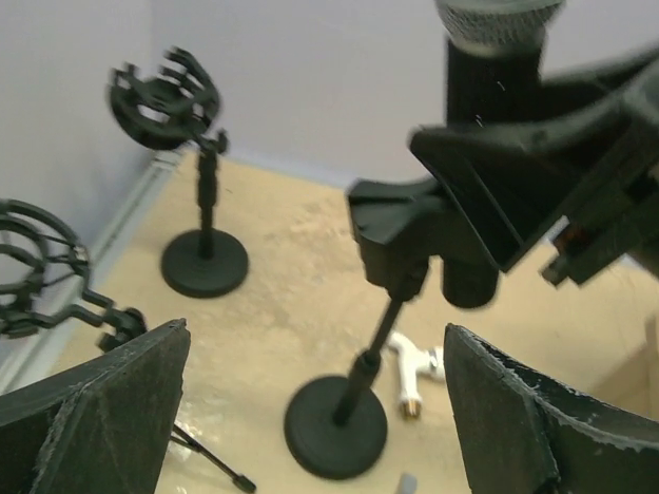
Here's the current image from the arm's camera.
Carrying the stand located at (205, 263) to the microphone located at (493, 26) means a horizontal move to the right in the frame.
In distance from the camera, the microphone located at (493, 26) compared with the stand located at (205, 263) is closer.
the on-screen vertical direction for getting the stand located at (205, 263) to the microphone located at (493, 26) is up
